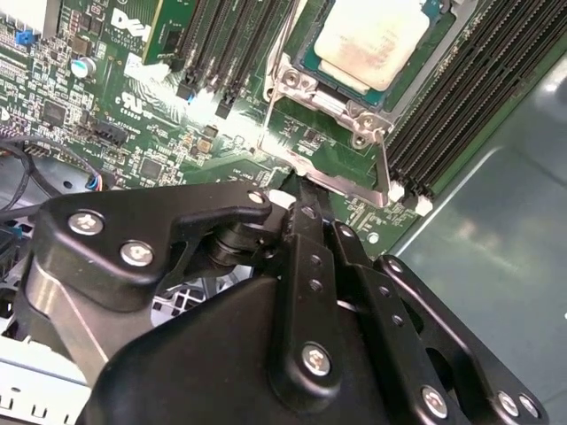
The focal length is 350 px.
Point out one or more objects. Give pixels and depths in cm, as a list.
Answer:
- thin silvery locking lever (383, 169): 19.0 cm
- cpu cover (300, 84): 17.8 cm

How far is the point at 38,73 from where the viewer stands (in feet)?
0.60

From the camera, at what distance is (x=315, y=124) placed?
0.19 metres

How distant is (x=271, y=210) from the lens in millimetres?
124

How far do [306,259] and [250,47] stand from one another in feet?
0.41

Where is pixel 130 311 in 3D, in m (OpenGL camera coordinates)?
(-0.030, -0.020, -0.068)

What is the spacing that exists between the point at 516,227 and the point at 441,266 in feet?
0.17

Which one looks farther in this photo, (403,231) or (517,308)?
(517,308)

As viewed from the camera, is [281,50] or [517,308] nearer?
[281,50]

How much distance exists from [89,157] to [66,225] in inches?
6.42

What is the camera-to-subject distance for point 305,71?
17.4 centimetres

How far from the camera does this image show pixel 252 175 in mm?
212

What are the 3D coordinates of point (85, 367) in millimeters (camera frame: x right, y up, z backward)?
(-36, -28, -63)

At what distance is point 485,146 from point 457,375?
0.15 m

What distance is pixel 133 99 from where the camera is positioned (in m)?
0.19

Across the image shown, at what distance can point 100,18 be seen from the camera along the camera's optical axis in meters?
0.17

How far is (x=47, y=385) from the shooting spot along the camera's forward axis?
192 mm

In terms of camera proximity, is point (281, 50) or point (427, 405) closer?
point (427, 405)
